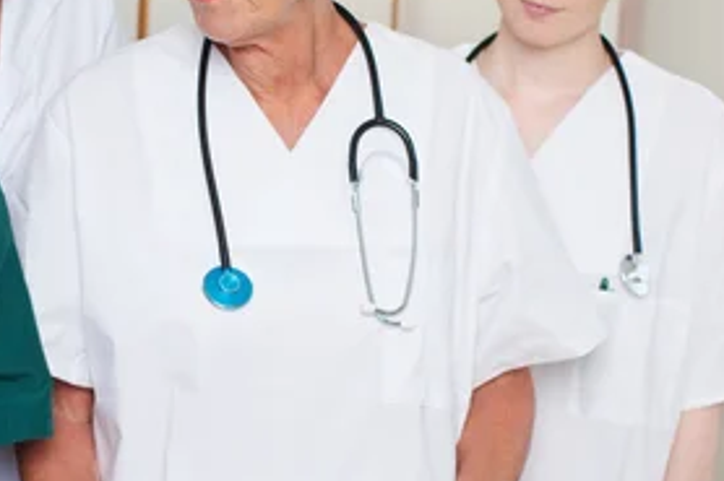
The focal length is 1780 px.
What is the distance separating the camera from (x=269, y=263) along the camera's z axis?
1.98 m

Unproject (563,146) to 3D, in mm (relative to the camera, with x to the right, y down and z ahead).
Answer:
(269, -126, 2426)

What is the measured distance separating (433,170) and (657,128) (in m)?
0.51

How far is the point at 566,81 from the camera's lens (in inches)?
97.1

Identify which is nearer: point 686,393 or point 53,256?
point 53,256

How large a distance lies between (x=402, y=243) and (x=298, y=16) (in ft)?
0.94

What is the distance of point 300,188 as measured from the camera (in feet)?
6.61

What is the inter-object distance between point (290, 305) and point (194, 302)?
108 mm

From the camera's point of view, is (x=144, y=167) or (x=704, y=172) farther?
(x=704, y=172)

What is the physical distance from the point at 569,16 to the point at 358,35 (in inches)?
15.7

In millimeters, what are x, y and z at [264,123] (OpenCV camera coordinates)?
(-111, -134, 2036)

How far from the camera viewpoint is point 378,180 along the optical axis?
6.72ft

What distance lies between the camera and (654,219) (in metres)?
2.43

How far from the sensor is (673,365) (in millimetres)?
2427

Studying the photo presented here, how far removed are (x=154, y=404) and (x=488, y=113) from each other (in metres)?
0.54

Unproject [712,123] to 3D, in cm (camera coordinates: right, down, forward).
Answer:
(48, -16, 250)

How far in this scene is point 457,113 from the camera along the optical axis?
83.7 inches

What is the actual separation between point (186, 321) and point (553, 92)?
0.75 metres

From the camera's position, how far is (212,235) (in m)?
1.97

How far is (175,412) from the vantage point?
1.96 meters
